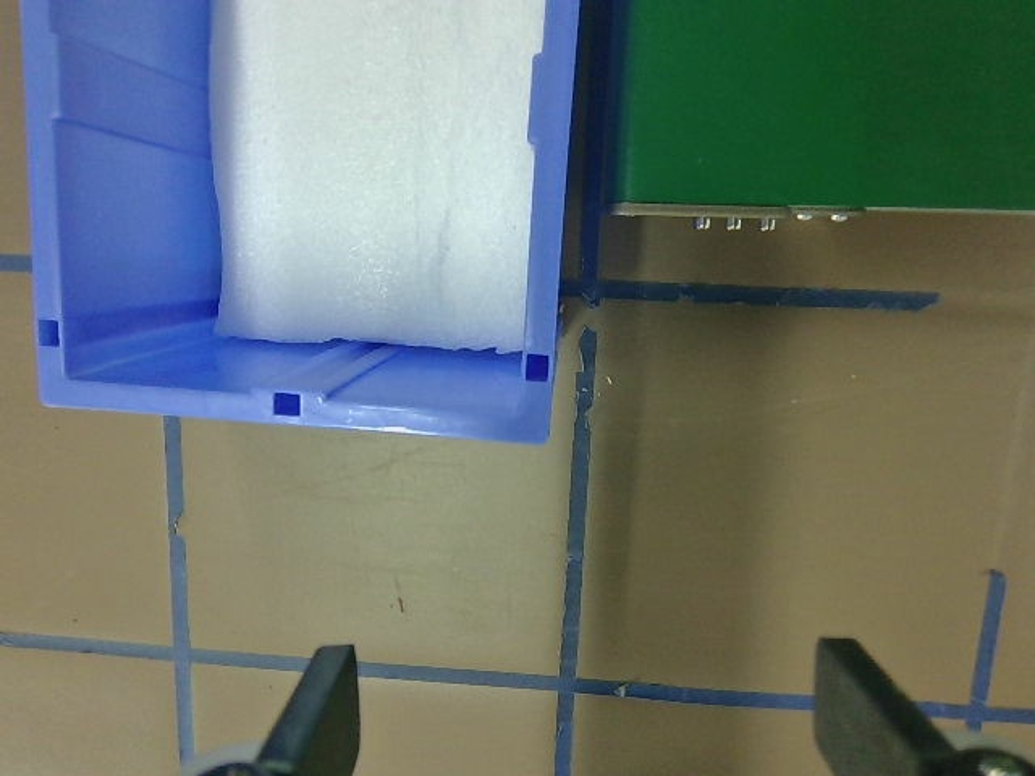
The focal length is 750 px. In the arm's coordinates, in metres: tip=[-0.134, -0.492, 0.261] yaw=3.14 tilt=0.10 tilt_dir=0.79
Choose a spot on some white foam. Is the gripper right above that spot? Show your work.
White foam: pixel (372, 152)
Spot straight below the gripper: (578, 411)
Error right in the picture ≈ -0.104 m
Error up in the picture ≈ 0.139 m
Picture right, in the arm's axes = (cos(yaw), sin(yaw)) = (cos(3.14), sin(3.14)) = (-1.000, 0.002)
Picture up, in the arm's axes = (-sin(yaw), cos(yaw)) = (-0.002, -1.000)
Move = error right × picture right + error up × picture up = -0.104 × (-1.000, 0.002) + 0.139 × (-0.002, -1.000) = (0.104, -0.139) m
New position = tip + move = (-0.134, -0.492) + (0.104, -0.139) = (-0.030, -0.631) m
Length of the move = √(0.104² + (-0.139)²) = 0.174 m
Lined up (within 0.02 m)? 0.174 ≥ 0.02, so no
